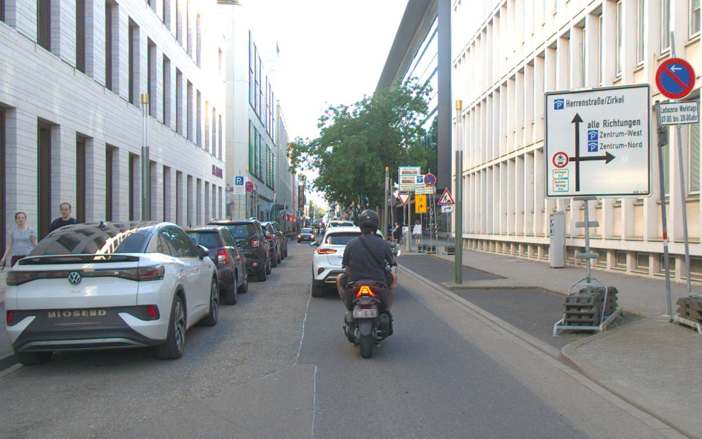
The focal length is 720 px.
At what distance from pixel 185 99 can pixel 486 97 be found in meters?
13.9

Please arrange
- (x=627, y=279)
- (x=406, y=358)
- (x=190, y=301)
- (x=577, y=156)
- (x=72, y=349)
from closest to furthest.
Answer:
(x=72, y=349) < (x=406, y=358) < (x=190, y=301) < (x=577, y=156) < (x=627, y=279)

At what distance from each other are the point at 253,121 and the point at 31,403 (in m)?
56.6

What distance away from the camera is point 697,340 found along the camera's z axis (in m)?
8.84

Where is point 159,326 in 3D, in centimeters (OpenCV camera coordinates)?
(-210, 112, 792)

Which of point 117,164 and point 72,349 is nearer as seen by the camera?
point 72,349

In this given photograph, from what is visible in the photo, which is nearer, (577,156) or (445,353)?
(445,353)

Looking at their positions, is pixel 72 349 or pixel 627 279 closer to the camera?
pixel 72 349

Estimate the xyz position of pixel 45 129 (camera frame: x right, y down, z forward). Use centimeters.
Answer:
(-705, -198, 1688)

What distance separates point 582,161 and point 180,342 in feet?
21.3

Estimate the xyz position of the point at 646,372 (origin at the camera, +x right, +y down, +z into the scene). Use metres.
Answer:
(3.13, 1.55, 7.49)

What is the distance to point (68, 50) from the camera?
17422mm

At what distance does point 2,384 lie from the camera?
7.38 meters

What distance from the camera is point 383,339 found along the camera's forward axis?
8.48 metres

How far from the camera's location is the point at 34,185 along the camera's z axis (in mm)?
15399

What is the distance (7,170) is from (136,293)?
828cm

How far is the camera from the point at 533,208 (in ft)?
88.9

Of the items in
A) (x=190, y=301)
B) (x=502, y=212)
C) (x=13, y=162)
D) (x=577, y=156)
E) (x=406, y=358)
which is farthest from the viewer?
(x=502, y=212)

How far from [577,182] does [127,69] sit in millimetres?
15965

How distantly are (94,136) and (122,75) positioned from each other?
331cm

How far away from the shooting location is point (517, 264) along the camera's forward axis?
2438 centimetres

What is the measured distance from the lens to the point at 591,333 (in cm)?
1018

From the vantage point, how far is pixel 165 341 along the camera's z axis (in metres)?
8.11
